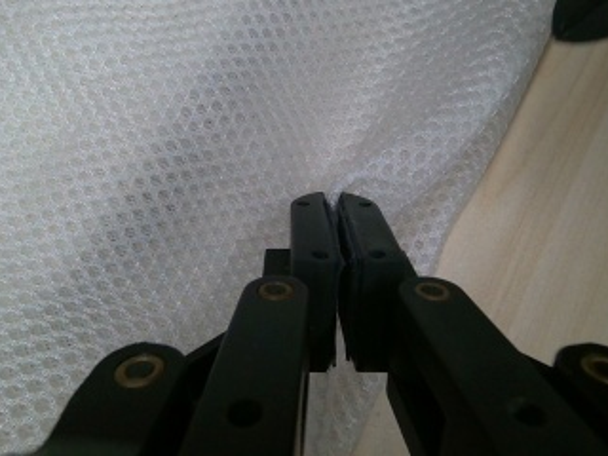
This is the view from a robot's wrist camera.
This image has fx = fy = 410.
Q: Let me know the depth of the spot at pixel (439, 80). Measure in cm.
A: 11.9
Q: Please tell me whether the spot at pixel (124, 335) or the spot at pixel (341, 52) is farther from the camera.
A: spot at pixel (341, 52)
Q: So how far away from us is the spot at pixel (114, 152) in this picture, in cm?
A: 10.9
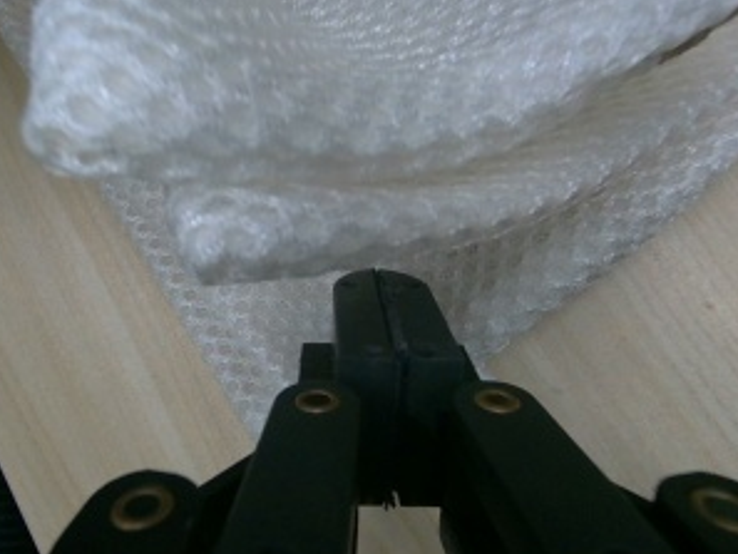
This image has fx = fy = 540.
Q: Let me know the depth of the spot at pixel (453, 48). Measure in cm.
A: 10.3
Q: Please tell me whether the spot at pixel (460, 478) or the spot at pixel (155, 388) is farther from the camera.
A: spot at pixel (155, 388)
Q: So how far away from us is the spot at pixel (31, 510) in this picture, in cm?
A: 11.9
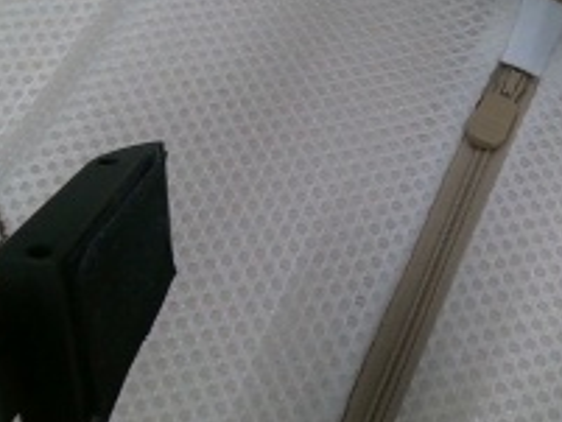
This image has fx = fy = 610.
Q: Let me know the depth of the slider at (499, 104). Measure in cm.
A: 16.7
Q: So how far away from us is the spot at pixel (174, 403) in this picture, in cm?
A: 14.8
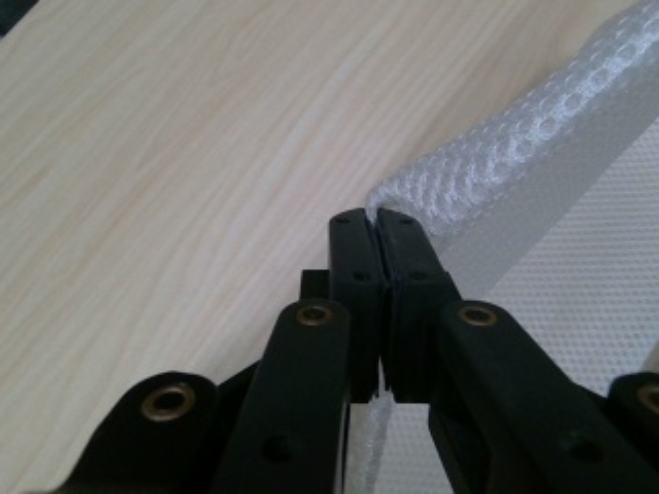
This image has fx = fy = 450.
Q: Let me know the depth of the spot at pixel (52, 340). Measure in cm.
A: 26.2
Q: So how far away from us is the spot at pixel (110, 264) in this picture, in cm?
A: 27.0
